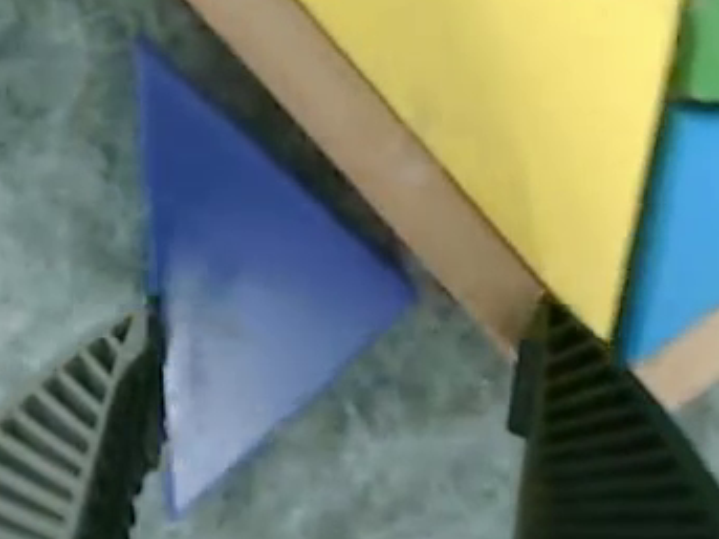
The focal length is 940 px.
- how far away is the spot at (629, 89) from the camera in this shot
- 113 mm
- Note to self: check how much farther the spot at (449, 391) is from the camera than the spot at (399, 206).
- 21 mm
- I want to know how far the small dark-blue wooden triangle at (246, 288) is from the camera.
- 120 mm
